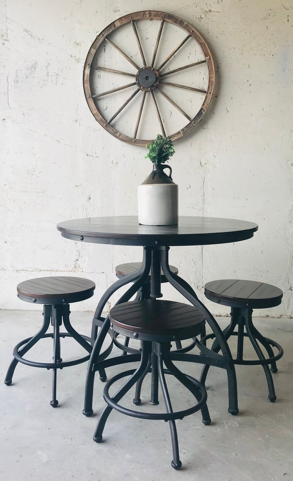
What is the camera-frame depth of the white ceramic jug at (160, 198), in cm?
183.6
